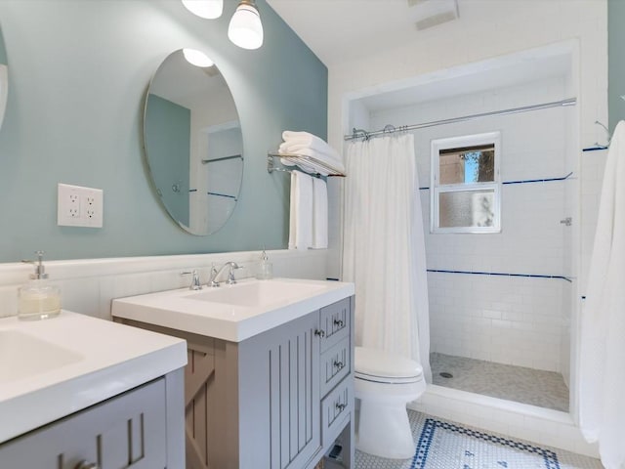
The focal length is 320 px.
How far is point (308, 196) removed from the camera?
2.00 m

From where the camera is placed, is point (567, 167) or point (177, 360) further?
point (567, 167)

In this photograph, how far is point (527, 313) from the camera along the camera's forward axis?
8.75 feet

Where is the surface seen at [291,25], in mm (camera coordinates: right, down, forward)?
(-134, -1332, 2045)

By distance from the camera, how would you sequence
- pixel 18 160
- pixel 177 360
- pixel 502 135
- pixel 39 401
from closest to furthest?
pixel 39 401 → pixel 177 360 → pixel 18 160 → pixel 502 135

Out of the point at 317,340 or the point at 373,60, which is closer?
the point at 317,340

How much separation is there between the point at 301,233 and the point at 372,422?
1.10 m

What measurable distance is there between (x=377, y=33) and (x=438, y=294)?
2.23 m

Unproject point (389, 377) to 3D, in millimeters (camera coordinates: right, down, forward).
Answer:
(386, 720, 1610)

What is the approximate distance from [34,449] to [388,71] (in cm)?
251

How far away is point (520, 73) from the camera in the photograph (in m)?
2.52

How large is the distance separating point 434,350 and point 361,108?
2382 millimetres

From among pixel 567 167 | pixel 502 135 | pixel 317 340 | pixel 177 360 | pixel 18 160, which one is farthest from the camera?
pixel 502 135

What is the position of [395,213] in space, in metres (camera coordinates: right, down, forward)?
(0.56, -0.14, 2.16)

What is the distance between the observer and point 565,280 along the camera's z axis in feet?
8.06

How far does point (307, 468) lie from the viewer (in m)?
1.11

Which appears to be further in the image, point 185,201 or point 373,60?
point 373,60

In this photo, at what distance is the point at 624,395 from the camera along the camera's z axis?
129 centimetres

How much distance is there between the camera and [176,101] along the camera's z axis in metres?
1.32

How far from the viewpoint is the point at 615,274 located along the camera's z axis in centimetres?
132

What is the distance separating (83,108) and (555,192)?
122 inches

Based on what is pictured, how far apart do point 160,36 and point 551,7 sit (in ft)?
6.77

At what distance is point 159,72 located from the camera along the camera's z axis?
1237 mm
